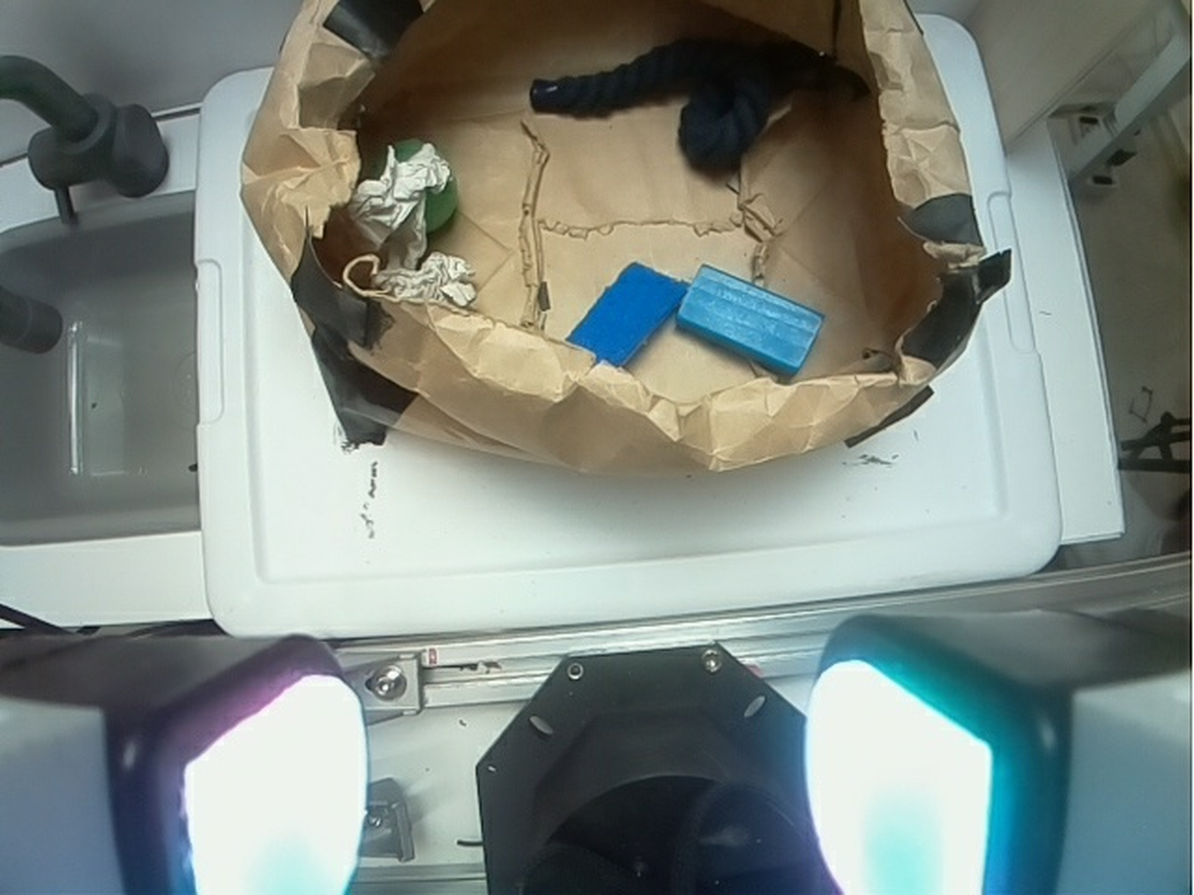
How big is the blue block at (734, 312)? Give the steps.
True size ≈ 6.1 cm
Endpoints: (689, 292), (811, 348)
Apparent size = √((811 − 689)² + (348 − 292)²) = 134 px
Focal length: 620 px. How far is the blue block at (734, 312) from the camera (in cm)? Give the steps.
Depth = focal length × true size / apparent size = 620 × 6.1 / 134 = 28.2 cm
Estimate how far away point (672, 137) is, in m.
0.30
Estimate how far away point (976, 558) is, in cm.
28.1
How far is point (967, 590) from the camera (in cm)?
28.2
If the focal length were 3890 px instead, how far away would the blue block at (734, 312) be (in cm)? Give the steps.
Depth = focal length × true size / apparent size = 3890 × 6.1 / 134 = 177.1 cm
